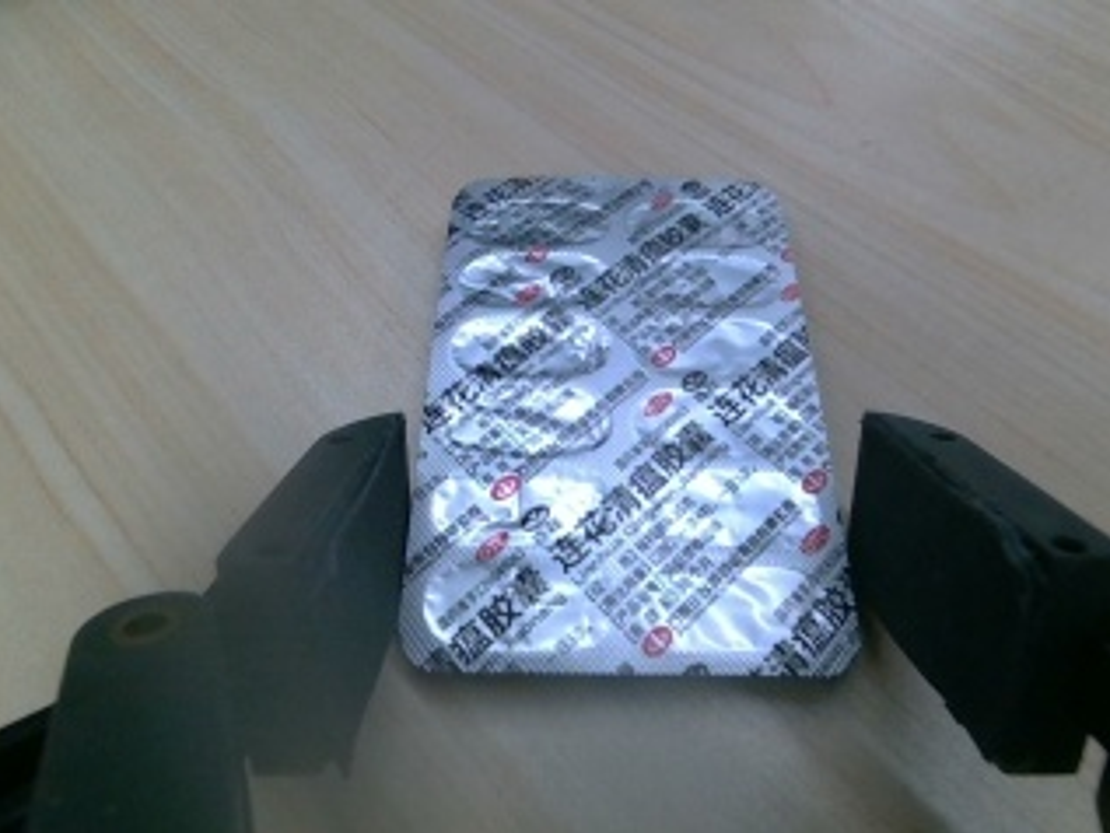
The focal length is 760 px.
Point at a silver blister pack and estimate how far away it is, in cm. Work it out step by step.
Pixel: (625, 540)
Edge pixels: (425, 425), (821, 425)
Apparent size = 821 − 425 = 396 px
Actual size ≈ 5.0 cm
Depth = focal length × actual size / apparent size = 760 × 5.0 / 396 = 9.6 cm
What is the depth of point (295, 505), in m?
0.075
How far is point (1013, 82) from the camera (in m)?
0.162
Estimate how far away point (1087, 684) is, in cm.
6.6
